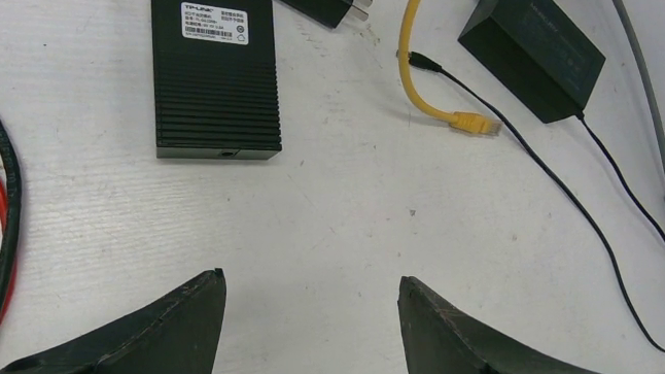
> Pretend the robot grabs the plug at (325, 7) and brings it to the power adapter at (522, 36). Does the gripper carry it left or right in the frame?
Right
> After the gripper moves 50 centimetres in its pointing direction, are the fingertips beyond the point level with the plug? (yes/no)
Yes
